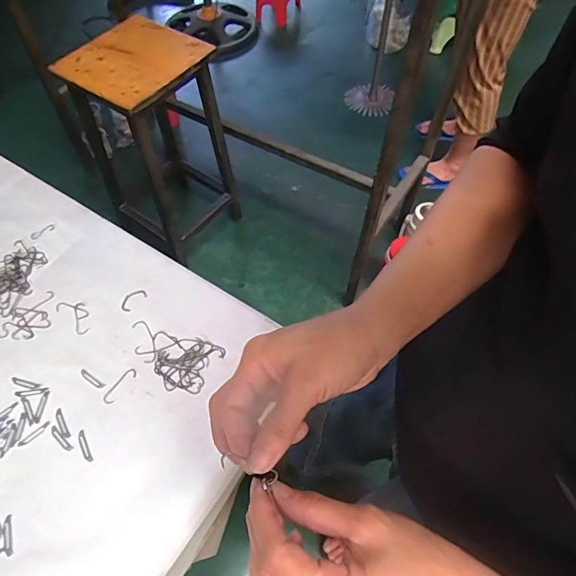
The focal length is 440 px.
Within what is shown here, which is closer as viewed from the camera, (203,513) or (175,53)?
(203,513)

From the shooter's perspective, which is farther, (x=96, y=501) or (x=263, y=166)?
(x=263, y=166)

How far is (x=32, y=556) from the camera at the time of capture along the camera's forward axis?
36.2 cm

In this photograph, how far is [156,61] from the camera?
1.060 m

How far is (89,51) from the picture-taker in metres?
1.089

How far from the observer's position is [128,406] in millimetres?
436

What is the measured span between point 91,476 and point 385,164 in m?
0.789

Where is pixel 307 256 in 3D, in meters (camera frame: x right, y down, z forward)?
(0.063, -0.110, 1.547)

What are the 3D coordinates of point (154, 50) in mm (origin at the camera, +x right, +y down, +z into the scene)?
(-334, -591, 1087)

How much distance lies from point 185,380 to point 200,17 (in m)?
2.334

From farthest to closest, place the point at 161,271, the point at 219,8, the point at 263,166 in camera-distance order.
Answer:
the point at 219,8 → the point at 263,166 → the point at 161,271

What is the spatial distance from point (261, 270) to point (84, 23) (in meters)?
1.863

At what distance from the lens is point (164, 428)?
16.77 inches

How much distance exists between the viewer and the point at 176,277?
0.525m

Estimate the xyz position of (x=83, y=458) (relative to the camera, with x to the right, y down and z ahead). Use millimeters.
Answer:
(-196, 164, 409)

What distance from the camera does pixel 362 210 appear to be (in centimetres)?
161.2

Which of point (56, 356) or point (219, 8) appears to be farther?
point (219, 8)

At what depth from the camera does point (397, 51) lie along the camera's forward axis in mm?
2082

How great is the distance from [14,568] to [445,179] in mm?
1617

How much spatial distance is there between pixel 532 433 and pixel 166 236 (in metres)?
1.284

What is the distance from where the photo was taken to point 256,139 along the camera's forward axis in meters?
1.330

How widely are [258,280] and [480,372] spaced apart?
1203 millimetres

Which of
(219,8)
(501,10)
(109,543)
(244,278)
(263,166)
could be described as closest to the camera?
(109,543)
